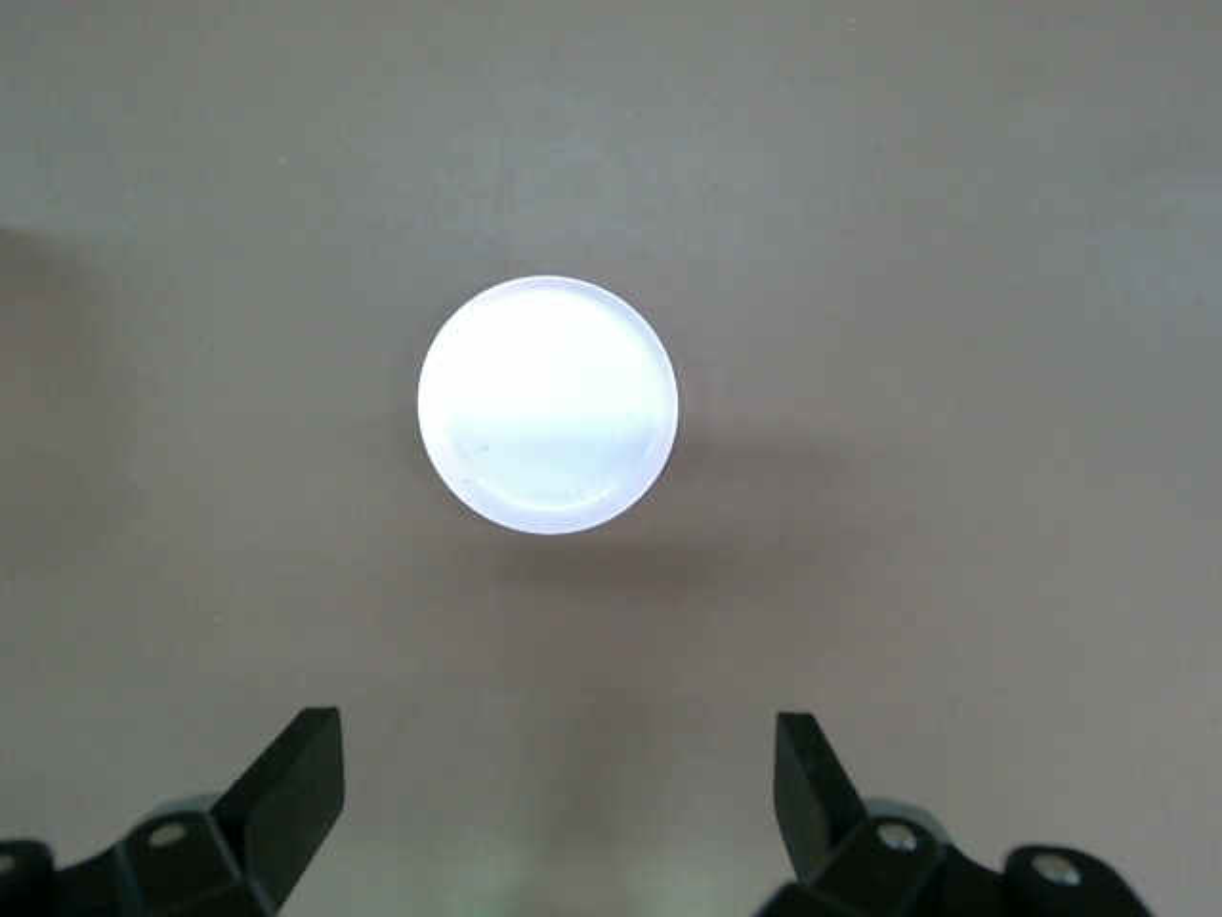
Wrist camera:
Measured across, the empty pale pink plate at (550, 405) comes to 19 cm.
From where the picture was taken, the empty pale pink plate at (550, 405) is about 54 cm away.
